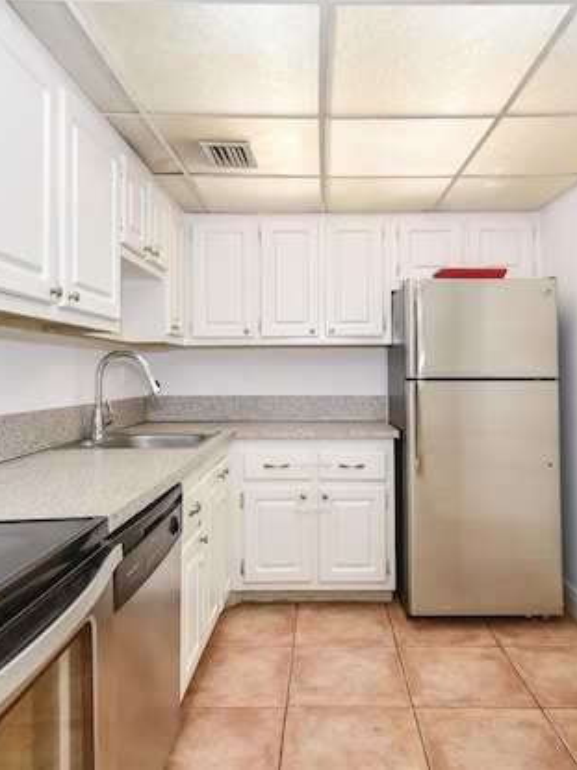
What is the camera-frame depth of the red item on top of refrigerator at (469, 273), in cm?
263.1
